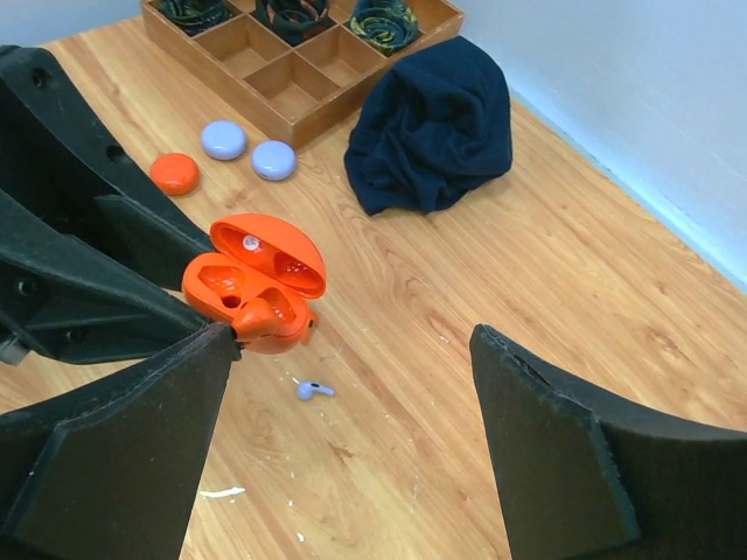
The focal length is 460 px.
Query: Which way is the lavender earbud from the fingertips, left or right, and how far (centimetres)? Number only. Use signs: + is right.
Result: -4.6
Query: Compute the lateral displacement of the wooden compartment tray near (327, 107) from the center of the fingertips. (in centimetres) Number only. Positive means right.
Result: -4.3
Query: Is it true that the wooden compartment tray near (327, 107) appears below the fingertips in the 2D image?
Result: no
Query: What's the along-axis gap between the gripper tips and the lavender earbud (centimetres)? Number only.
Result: 10.3
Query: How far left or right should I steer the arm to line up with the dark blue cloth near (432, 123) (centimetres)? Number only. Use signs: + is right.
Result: 7.3
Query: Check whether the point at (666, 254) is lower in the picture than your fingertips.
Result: no
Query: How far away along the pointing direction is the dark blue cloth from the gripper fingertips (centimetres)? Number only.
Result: 35.8
